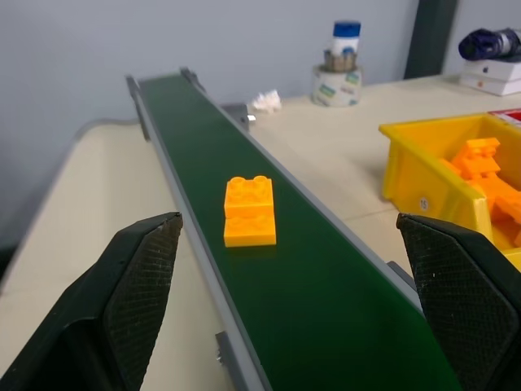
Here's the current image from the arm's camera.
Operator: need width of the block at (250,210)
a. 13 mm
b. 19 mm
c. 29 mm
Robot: c
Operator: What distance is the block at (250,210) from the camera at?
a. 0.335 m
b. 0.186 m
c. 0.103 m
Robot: b
